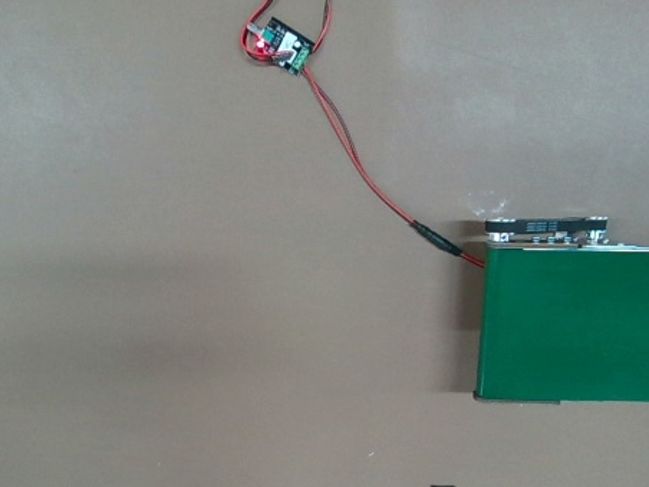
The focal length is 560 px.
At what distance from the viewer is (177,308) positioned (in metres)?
0.601

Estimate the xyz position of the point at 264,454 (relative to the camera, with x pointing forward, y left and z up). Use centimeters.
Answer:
(62.5, 6.9, -24.5)

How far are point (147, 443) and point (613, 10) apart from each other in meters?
0.663

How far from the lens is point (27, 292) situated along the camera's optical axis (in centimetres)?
60.0

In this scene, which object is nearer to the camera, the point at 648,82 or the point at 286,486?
the point at 648,82

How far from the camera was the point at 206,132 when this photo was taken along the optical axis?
22.63 inches

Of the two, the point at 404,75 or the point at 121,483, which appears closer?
the point at 404,75

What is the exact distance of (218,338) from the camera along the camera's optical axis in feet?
1.987

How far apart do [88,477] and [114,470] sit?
0.112 ft

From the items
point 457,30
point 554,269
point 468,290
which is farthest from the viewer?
point 468,290

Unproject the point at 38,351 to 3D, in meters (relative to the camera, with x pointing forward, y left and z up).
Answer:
(0.610, 0.326, -0.122)

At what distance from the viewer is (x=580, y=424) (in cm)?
61.5

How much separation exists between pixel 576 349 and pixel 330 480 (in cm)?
30.7

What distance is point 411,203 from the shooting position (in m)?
0.583

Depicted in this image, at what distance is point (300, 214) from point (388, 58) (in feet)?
0.577

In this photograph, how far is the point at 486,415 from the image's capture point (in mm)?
616

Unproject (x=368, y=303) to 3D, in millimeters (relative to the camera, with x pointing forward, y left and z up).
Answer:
(599, -47, -65)

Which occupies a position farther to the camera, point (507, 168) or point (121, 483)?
point (121, 483)

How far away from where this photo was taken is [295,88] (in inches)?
22.35

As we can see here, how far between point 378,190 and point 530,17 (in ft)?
0.707

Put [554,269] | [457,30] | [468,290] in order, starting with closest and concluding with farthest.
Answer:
[554,269] → [457,30] → [468,290]

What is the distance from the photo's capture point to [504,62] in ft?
1.845

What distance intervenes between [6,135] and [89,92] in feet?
0.335
